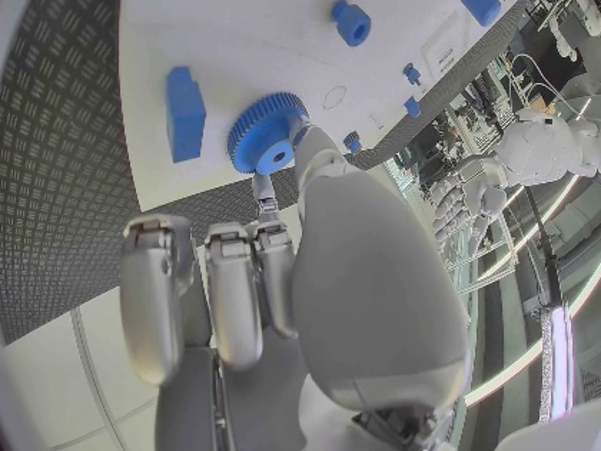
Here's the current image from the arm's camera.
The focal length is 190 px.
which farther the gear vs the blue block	The gear.
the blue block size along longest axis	3.0 cm.
